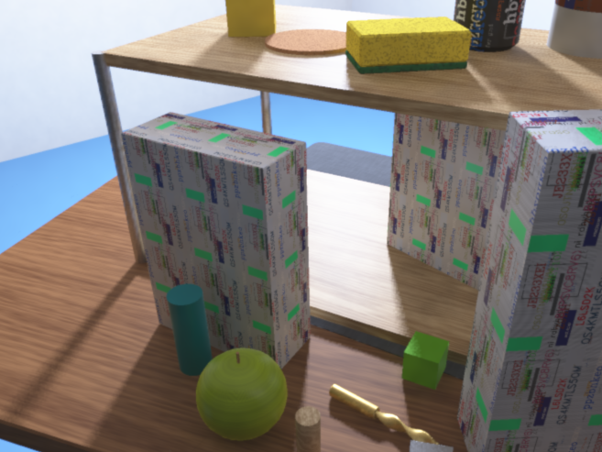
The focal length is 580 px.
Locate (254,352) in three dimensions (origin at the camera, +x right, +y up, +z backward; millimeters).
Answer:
(-38, -104, -475)

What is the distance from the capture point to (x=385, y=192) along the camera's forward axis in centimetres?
82.4

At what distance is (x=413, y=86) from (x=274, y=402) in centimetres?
27.7

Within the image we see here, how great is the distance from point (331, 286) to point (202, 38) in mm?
301

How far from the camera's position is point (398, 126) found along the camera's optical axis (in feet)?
2.055

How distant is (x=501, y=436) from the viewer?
16.10 inches

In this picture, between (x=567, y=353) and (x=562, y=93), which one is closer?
(x=567, y=353)

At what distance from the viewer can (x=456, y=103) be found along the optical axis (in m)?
0.439

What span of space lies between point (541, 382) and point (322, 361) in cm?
22.4

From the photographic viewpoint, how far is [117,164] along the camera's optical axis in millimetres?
642

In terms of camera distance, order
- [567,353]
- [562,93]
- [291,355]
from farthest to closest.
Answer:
[291,355] > [562,93] > [567,353]

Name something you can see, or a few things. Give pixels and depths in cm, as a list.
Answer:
- cylinder (190, 328): 51.5 cm
- box (225, 227): 48.7 cm
- block (250, 7): 62.1 cm

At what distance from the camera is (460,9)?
0.562 meters

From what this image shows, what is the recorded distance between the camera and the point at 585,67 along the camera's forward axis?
0.516 metres

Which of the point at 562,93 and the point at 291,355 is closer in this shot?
the point at 562,93

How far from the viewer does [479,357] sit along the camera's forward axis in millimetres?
421

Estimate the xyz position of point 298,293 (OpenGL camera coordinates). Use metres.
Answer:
(-0.002, -0.063, -0.537)

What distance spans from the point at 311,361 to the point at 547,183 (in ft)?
1.037
